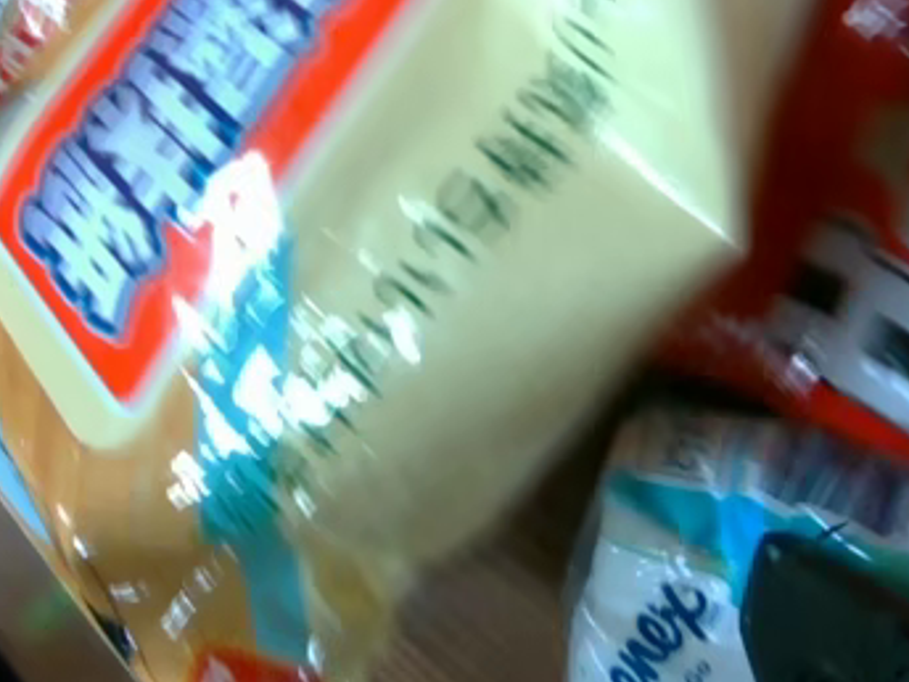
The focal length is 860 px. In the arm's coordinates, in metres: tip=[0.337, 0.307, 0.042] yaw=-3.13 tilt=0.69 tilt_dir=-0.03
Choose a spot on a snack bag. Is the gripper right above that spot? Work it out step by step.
Snack bag: pixel (342, 130)
Spot straight below the gripper: (337, 565)
Error right in the image ≈ -0.007 m
Error up in the image ≈ 0.046 m
Image right, in the arm's axes = (cos(yaw), sin(yaw)) = (cos(-3.13), sin(-3.13)) = (-1.000, -0.012)
Image up, in the arm's axes = (-sin(yaw), cos(yaw)) = (0.012, -1.000)
Move = error right × image right + error up × image up = -0.007 × (-1.000, -0.012) + 0.046 × (0.012, -1.000) = (0.008, -0.046) m
Goal = tip + move = (0.337, 0.307) + (0.008, -0.046) = (0.345, 0.261) m
Length of the move = √(0.008² + (-0.046)²) = 0.047 m
Lined up (within 0.02 m)? 0.047 ≥ 0.02, so no
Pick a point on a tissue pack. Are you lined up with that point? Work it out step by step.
Tissue pack: pixel (672, 617)
Spot straight below the gripper: (337, 565)
Error right in the image ≈ 0.029 m
Error up in the image ≈ -0.010 m
Image right, in the arm's axes = (cos(yaw), sin(yaw)) = (cos(-3.13), sin(-3.13)) = (-1.000, -0.012)
Image up, in the arm's axes = (-sin(yaw), cos(yaw)) = (0.012, -1.000)
Move = error right × image right + error up × image up = 0.029 × (-1.000, -0.012) + (-0.010) × (0.012, -1.000) = (-0.029, 0.010) m
Goal = tip + move = (0.337, 0.307) + (-0.029, 0.010) = (0.308, 0.317) m
Length of the move = √((-0.029)² + 0.010²) = 0.031 m
Lined up (within 0.02 m)? 0.031 ≥ 0.02, so no
